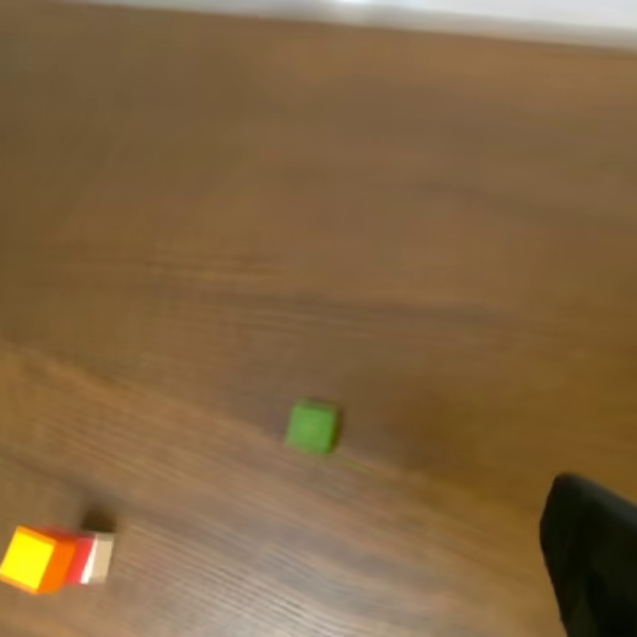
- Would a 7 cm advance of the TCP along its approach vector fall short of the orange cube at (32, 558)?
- Yes.
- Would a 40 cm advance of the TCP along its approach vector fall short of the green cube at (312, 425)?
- No.
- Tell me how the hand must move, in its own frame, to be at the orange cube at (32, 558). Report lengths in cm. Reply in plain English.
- The gripper should go 12.4 cm left, 18.6 cm down and 14.0 cm forward.
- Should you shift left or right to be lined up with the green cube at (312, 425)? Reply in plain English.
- Hmm, right.
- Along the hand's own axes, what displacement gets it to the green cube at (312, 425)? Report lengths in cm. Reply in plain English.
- Using the gripper's own axes, the move from the fingertips to the green cube at (312, 425) is 3.1 cm right, 15.6 cm down and 21.9 cm forward.
